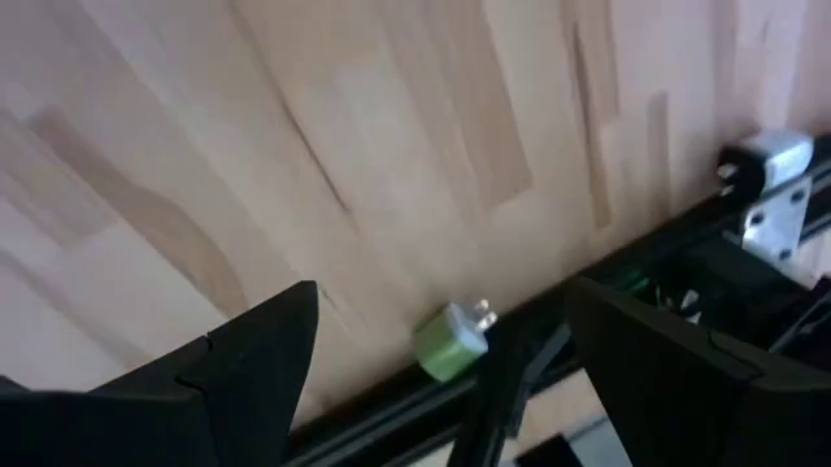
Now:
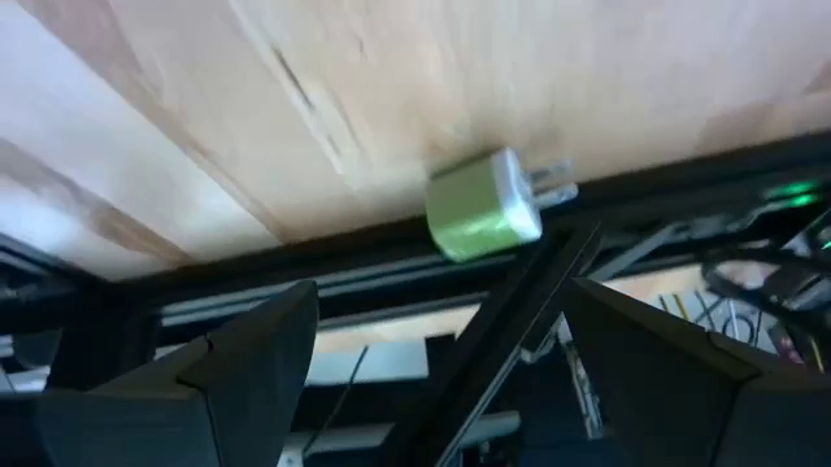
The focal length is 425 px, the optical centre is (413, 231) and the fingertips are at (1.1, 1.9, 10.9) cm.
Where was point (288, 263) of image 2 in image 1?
[332, 422]
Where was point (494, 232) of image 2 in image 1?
[459, 354]
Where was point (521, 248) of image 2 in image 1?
[479, 364]
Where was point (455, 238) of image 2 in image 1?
[437, 364]
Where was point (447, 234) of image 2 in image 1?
[431, 362]
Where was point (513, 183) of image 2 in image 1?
[460, 323]
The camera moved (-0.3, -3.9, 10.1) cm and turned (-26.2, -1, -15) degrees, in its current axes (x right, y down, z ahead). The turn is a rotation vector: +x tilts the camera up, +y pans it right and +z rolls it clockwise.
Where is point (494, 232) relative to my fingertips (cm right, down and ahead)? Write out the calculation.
Match in image 1: (459, 354)
Lens distortion: small
Corrected for the turn = (459, 354) rotated by (26.2, 1, 15) degrees = (458, 166)
Shift in y = 166 - 232 = -66 px
Pixels from centre = 166 - 231 = -65 px
Depth = (focal length * move down - pixels from centre * move ahead) / shift = (425 * (-3.9) - (-65) * 10.1) / (-66) = (-1657.5 - (-656.5)) / (-66) = -1001 / (-66) = 15.2 cm
Right of the camera = (x - centre x) * depth / focal length = (494 - 413) * 15.2 / 425 = 2.9 cm
Down from the camera = (y - centre y) * depth / focal length = (232 - 231) * 15.2 / 425 = 0.0 cm
Offset = (right, down, depth) - fingertips = (2.9, 0.0, 15.2) - (1.1, 1.9, 10.9) = (1.8, -1.9, 4.3) cm
Between the fingers? no
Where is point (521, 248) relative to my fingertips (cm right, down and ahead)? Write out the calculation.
Match in image 1: (479, 364)
Lens distortion: small
Corrected for the turn = (479, 364) rotated by (26.2, 1, 15) degrees = (473, 180)
Shift in y = 180 - 248 = -68 px
Pixels from centre = 180 - 231 = -51 px
Depth = (focal length * move down - pixels from centre * move ahead) / shift = (425 * (-3.9) - (-51) * 10.1) / (-68) = (-1657.5 - (-515.1)) / (-68) = -1142.4 / (-68) = 16.8 cm
Right of the camera = (x - centre x) * depth / focal length = (521 - 413) * 16.8 / 425 = 4.3 cm
Down from the camera = (y - centre y) * depth / focal length = (248 - 231) * 16.8 / 425 = 0.7 cm
Offset = (right, down, depth) - fingertips = (4.3, 0.7, 16.8) - (1.1, 1.9, 10.9) = (3.2, -1.2, 5.9) cm
Between the fingers? no
